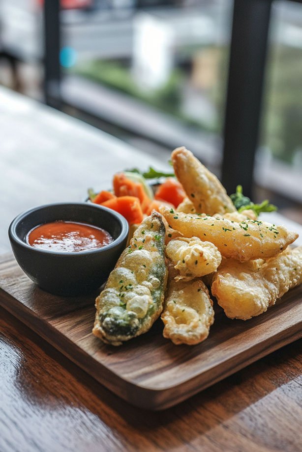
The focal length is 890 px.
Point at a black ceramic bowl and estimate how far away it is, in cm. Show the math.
Pixel: (68, 263)
Edges: (14, 252), (126, 242)
Apparent size = sqrt((126 - 14)^2 + (252 - 242)^2) = 112 px
Physical size: about 8.2 cm
Depth = focal length * physical size / apparent size = 890 * 8.2 / 112 = 65.2 cm
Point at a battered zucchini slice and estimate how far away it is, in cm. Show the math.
Pixel: (134, 286)
Edges: (112, 344), (160, 216)
Apparent size = sqrt((160 - 112)^2 + (344 - 216)^2) = 137 px
Physical size: about 9.5 cm
Depth = focal length * physical size / apparent size = 890 * 9.5 / 137 = 61.7 cm
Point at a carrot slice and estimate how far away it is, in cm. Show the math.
Pixel: (126, 208)
Edges: (105, 200), (142, 215)
Apparent size = sqrt((142 - 105)^2 + (215 - 200)^2) = 40 px
Physical size: about 3.3 cm
Depth = focal length * physical size / apparent size = 890 * 3.3 / 40 = 73.4 cm
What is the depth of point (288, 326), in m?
0.632
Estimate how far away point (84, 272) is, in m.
0.638
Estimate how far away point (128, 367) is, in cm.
58.2
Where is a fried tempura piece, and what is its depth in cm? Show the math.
Pixel: (233, 235)
Edges: (161, 212), (291, 243)
Apparent size = sqrt((291 - 161)^2 + (243 - 212)^2) = 134 px
Physical size: about 9.7 cm
Depth = focal length * physical size / apparent size = 890 * 9.7 / 134 = 64.4 cm
